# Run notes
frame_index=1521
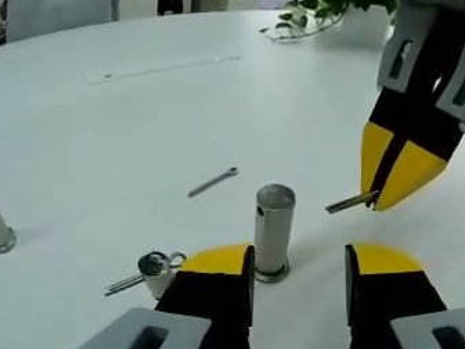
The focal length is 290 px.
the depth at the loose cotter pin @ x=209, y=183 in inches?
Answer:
9.8
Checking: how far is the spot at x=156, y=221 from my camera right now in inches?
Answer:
8.4
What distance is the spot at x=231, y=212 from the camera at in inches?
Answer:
8.8
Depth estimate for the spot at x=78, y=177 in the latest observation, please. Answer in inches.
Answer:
9.7
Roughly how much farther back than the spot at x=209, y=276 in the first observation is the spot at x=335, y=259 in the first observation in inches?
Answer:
3.8
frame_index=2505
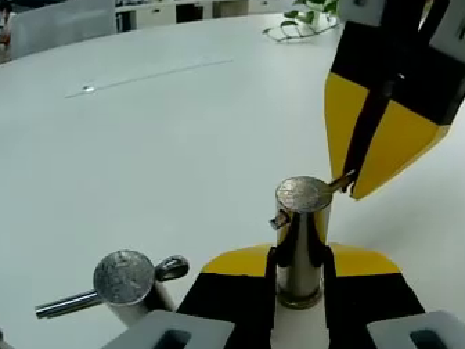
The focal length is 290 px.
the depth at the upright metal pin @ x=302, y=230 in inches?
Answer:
3.9
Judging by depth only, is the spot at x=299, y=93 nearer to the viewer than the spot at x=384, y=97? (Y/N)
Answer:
N
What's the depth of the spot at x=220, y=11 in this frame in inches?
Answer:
131.1
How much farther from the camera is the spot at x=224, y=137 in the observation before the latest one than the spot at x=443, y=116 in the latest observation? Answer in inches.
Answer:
9.1
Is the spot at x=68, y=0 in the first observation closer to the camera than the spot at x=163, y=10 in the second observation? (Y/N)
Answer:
Y
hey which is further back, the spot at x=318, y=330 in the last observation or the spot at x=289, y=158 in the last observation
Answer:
spot at x=289, y=158 in the last observation
